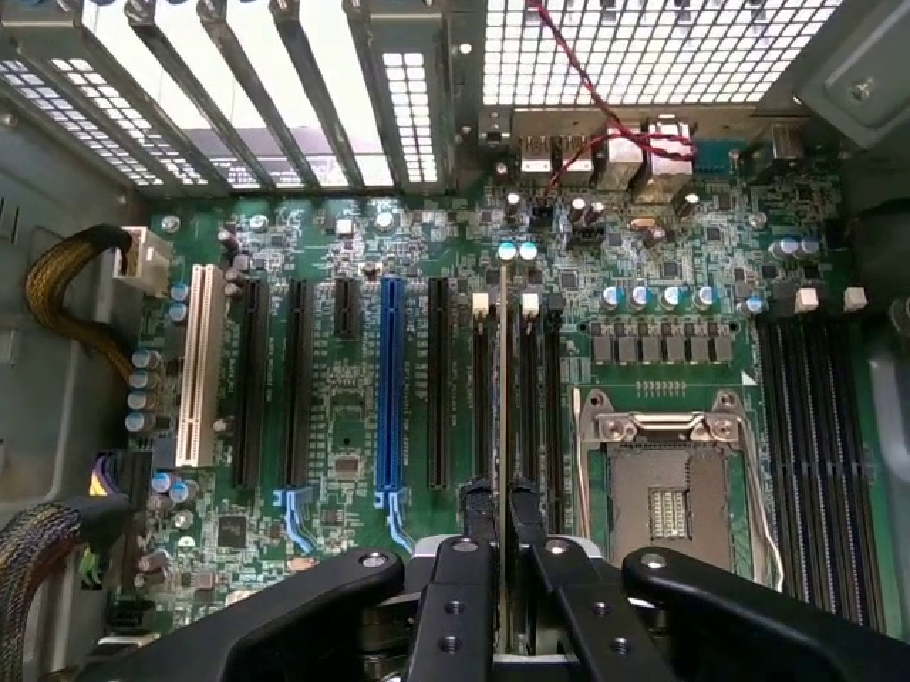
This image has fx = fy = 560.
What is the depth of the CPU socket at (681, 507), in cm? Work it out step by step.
Real size ~ 4.8 cm
Opposite edges: (609, 508), (727, 507)
Size in pixels = sqrt((727 - 609)**2 + (508 - 507)**2) = 118 px
Depth = focal length * real size / size in pixels = 560 * 4.8 / 118 = 22.8 cm
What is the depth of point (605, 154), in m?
0.23
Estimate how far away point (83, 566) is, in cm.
19.5
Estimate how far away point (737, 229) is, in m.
0.25
